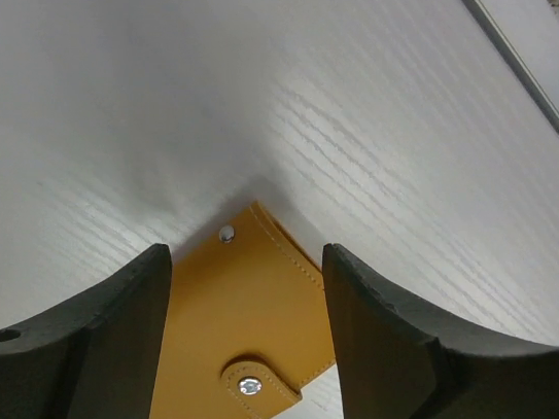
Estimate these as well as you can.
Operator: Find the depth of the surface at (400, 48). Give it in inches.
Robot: Its depth is about 6.3 inches.
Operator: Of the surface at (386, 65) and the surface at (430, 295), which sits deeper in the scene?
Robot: The surface at (430, 295).
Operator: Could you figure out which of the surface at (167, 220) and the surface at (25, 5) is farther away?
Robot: The surface at (167, 220) is more distant.
